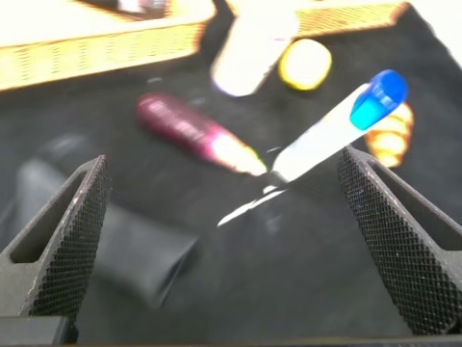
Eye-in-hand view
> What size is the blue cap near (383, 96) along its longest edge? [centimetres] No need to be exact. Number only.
6
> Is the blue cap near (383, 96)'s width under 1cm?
No
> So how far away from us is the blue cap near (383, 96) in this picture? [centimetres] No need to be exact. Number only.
27
